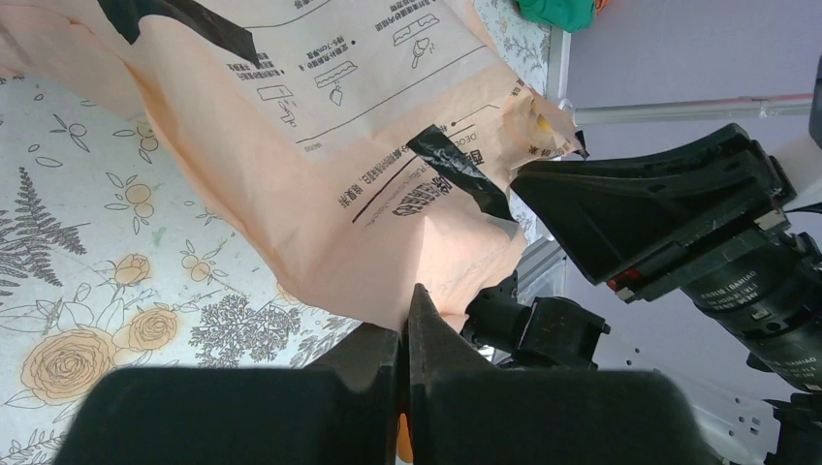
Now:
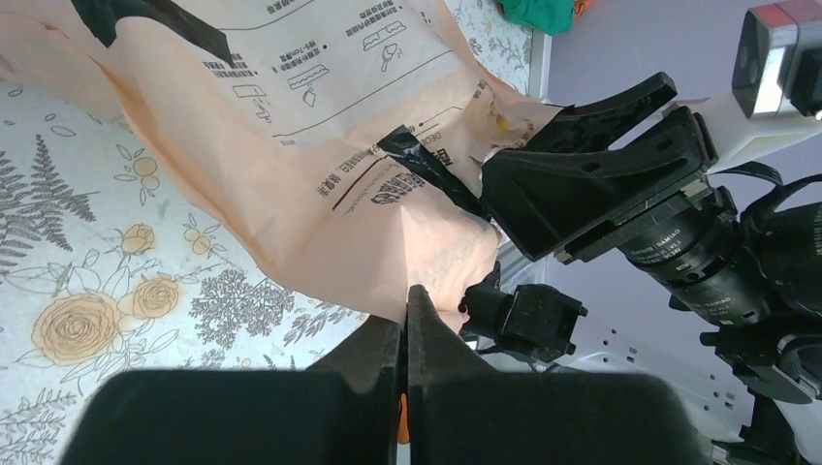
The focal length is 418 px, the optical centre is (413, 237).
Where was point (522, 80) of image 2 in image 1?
[540, 80]
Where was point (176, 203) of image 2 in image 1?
[173, 230]
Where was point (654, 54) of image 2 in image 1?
[682, 49]
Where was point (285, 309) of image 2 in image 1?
[291, 332]
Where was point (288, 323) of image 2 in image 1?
[294, 346]
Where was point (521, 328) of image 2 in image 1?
[542, 346]
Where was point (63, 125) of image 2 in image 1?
[48, 155]
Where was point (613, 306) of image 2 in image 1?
[636, 314]
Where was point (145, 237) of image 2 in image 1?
[140, 267]
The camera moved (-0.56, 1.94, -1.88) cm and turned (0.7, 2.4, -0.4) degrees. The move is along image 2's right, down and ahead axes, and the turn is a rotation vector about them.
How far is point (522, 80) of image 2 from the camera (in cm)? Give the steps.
In image 1: (540, 80)
Lens distortion: small
Corrected for the turn = (540, 80) rotated by (-0.7, -2.4, 0.4) degrees = (522, 88)
Disparity in y = 88 − 80 = 8 px, too small to triangulate
Depth by eye ≈ 62.9 cm
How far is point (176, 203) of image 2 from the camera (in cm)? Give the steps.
In image 1: (173, 230)
Lens distortion: small
Corrected for the turn = (173, 230) rotated by (-0.7, -2.4, 0.4) degrees = (149, 233)
Disparity in y = 233 − 203 = 30 px
Pixels from centre = 233 − 237 = -4 px
Depth = (focal length × move down − pixels from centre × move ahead) ÷ disparity = (418 × 1.94 − (-4) × (-1.88)) ÷ 30 = (810.92 − 7.52) ÷ 30 = 803.4 ÷ 30 = 26.8 cm
